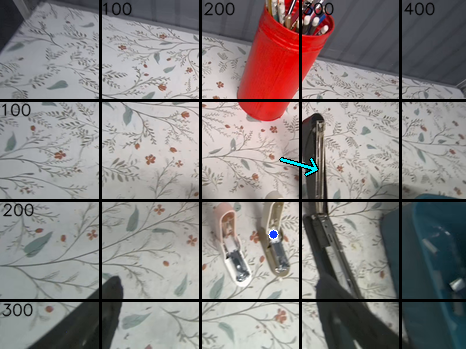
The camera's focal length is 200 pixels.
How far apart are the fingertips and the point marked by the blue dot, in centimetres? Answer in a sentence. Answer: From the end effector fingertips to the point marked by the blue dot it is 19.8 centimetres.
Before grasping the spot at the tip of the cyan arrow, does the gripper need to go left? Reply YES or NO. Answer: NO
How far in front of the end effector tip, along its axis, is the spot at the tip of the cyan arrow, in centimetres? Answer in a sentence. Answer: In the gripper's forward direction, the gap from the tips to the spot at the tip of the cyan arrow measures 20.1 centimetres.
